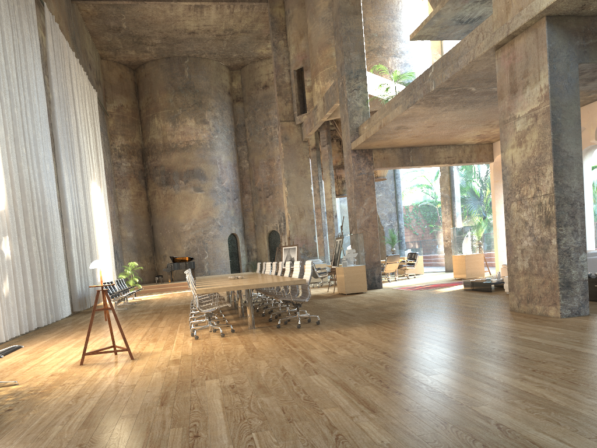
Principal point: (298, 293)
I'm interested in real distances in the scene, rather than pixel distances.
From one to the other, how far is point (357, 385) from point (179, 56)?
25.7 m

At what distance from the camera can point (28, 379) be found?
574cm

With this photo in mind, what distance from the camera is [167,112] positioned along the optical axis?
85.2ft

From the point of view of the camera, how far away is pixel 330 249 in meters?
20.4

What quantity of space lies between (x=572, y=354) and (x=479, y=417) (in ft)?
6.62

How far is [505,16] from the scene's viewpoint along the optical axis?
7.23 m

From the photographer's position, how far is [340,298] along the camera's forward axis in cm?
1229

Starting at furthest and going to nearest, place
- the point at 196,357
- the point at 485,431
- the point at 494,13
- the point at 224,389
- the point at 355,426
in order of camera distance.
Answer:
the point at 494,13
the point at 196,357
the point at 224,389
the point at 355,426
the point at 485,431

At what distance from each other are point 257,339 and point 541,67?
5.18 metres

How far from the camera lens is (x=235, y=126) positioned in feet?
92.8

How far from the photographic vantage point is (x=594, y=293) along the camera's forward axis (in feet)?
26.2

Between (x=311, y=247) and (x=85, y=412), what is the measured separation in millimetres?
17202

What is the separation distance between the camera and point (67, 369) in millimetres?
6139

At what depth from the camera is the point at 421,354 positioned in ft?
17.2

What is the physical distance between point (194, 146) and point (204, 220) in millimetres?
3740

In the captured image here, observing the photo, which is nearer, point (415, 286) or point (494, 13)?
point (494, 13)

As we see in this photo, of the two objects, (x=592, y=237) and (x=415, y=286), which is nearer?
(x=415, y=286)

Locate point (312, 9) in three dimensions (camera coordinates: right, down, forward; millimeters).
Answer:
(497, -9863, 17822)

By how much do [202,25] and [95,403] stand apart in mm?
22323

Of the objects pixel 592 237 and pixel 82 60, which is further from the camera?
pixel 592 237

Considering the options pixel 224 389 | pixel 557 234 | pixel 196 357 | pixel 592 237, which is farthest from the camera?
pixel 592 237

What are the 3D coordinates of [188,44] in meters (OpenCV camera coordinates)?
(-5.26, -11.84, 24.41)

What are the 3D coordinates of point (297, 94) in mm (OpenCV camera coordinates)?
(-58, -7909, 20362)
